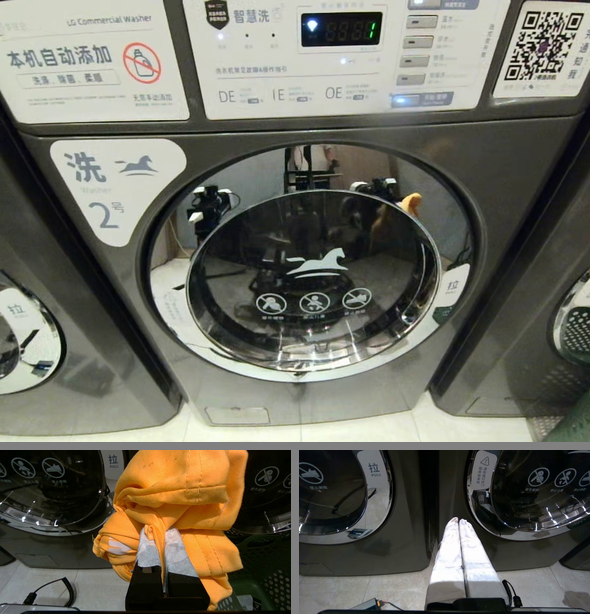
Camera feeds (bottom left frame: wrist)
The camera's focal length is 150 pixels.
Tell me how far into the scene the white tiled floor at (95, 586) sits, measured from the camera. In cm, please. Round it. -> 73 centimeters.
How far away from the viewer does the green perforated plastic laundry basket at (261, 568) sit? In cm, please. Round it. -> 65 centimeters.
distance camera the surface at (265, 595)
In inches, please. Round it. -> 27 inches.
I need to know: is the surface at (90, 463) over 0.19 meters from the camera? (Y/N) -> Y.
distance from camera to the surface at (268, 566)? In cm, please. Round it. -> 63 centimeters.
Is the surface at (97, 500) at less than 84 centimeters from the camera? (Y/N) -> Y.
